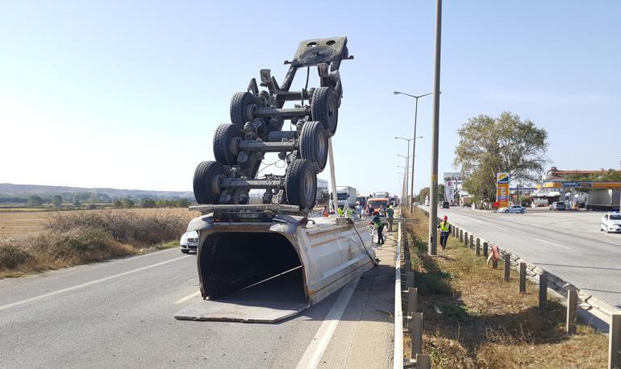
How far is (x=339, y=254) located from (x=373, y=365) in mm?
4686

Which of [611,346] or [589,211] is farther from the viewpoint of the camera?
[589,211]

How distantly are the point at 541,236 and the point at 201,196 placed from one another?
24.7m

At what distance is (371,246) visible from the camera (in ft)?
44.4

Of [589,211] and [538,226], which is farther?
[589,211]

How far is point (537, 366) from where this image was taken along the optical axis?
20.3 ft

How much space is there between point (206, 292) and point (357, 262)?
4023mm

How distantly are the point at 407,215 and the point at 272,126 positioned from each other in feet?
121

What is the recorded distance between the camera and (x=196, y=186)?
29.2 feet

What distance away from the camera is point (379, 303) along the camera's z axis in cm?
889

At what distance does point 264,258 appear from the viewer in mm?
11984

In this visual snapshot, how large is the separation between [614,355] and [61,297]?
30.0 ft

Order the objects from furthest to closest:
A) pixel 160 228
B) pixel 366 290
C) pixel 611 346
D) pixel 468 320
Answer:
pixel 160 228, pixel 366 290, pixel 468 320, pixel 611 346

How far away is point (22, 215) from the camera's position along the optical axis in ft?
146

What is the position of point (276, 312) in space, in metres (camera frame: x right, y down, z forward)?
(-0.56, 2.07, 8.02)

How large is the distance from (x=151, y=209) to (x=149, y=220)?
1820cm

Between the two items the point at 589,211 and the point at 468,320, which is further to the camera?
the point at 589,211

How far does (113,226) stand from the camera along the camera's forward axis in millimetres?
20812

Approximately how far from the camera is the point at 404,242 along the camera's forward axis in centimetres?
1820

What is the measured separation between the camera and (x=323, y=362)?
5.73 metres

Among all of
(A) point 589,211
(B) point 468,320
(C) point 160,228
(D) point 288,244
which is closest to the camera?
(B) point 468,320

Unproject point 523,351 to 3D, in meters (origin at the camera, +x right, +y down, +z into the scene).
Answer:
(2.87, 2.25, 6.66)

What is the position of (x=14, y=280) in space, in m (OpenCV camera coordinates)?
(-7.25, 2.36, 12.12)
